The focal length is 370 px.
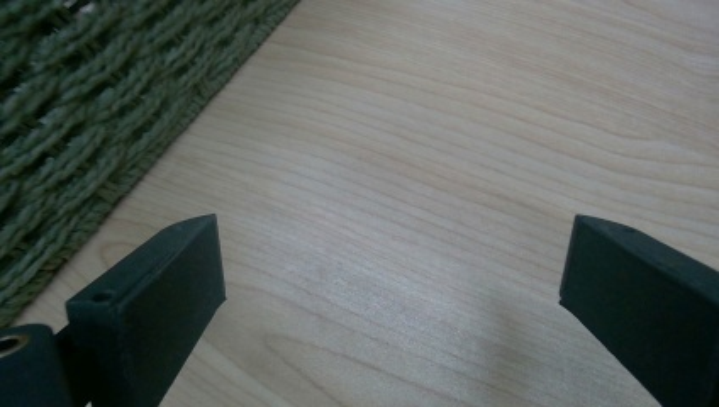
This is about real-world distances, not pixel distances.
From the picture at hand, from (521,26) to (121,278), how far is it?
198 millimetres

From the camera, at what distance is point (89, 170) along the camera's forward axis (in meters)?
0.119

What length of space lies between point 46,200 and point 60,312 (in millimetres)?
38

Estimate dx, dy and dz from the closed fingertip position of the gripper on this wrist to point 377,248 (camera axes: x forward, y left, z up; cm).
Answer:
(1.6, 0.2, -0.9)

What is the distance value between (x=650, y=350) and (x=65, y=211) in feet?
0.515

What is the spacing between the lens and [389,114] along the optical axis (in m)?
0.156

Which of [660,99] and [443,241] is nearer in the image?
[443,241]

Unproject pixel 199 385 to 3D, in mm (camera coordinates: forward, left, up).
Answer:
(109, 47, -54)

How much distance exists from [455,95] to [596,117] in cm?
5.9

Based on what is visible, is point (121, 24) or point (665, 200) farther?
point (665, 200)

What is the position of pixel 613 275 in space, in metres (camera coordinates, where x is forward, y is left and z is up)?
(0.074, -0.051, -0.015)

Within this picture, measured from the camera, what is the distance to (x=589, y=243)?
0.080 m

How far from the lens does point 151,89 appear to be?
13.0 cm

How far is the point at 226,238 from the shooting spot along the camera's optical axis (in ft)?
0.429

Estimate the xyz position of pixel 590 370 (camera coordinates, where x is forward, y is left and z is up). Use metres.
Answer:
(0.110, -0.070, -0.050)

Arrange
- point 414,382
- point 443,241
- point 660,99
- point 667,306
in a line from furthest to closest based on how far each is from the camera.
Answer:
1. point 660,99
2. point 443,241
3. point 414,382
4. point 667,306

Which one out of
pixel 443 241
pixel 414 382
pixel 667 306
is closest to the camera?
pixel 667 306

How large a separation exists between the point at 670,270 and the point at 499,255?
0.064 metres

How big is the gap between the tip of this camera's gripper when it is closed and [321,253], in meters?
0.029

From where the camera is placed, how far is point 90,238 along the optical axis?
0.131m

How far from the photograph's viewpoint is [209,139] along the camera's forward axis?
0.151 metres

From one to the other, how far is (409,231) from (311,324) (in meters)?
0.046

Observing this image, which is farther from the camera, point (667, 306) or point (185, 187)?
point (185, 187)

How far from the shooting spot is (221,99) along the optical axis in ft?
0.527

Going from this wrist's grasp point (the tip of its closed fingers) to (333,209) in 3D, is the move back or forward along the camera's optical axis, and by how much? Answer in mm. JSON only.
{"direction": "forward", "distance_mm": 23}

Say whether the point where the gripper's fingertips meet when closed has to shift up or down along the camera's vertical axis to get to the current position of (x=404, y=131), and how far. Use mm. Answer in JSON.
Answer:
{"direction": "up", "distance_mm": 36}

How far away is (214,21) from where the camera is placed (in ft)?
0.476
